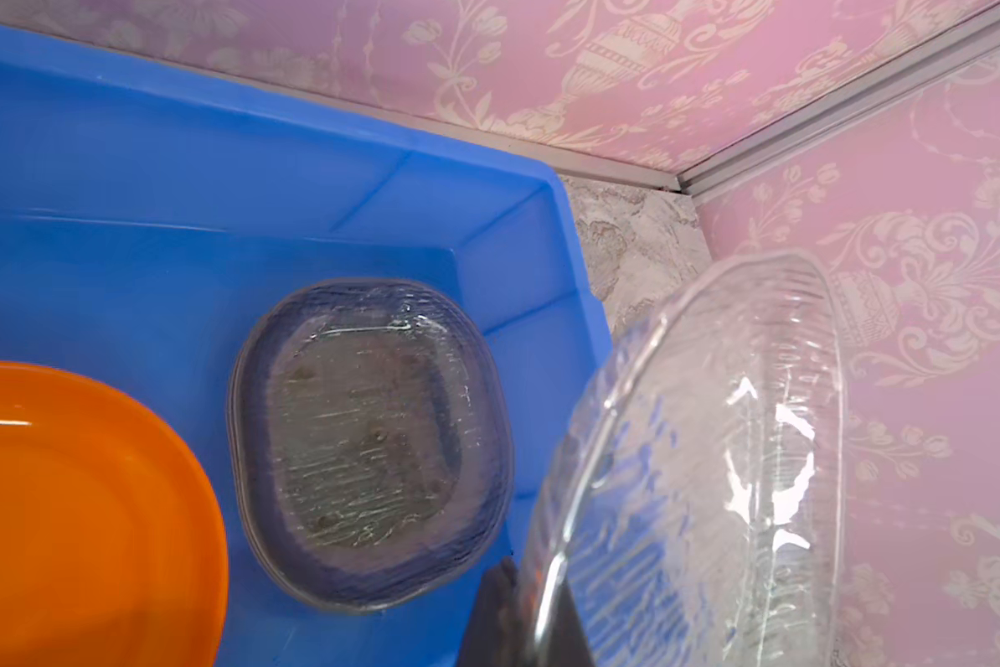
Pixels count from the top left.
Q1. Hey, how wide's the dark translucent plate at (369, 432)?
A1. 0.140 m.

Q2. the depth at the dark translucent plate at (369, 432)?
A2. 0.288 m.

